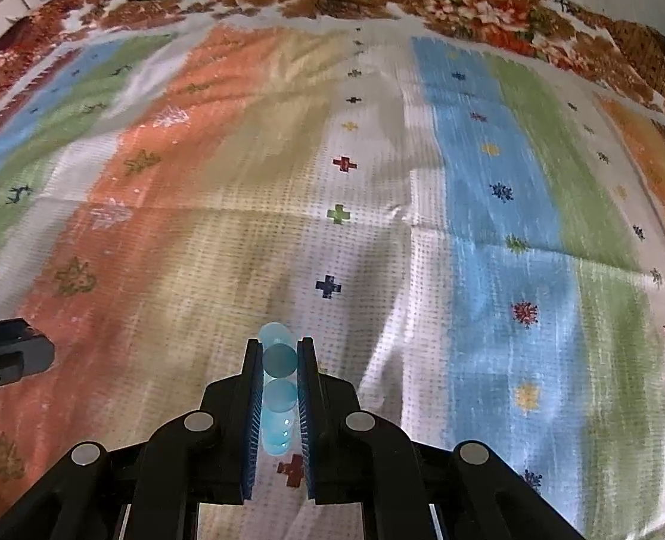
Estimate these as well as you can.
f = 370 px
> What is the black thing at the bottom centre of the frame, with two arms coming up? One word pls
Gripper
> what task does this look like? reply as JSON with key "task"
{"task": "grasping a light blue object from a striped cloth"}
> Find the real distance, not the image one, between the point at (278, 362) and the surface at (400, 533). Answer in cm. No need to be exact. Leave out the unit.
8
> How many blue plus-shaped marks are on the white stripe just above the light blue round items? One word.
One
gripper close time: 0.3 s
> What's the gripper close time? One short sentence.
The gripper close time is 0.3 s.
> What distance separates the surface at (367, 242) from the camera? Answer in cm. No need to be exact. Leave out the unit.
26
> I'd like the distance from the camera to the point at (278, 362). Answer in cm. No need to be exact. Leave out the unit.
12
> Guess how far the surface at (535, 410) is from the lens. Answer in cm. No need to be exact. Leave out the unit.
20
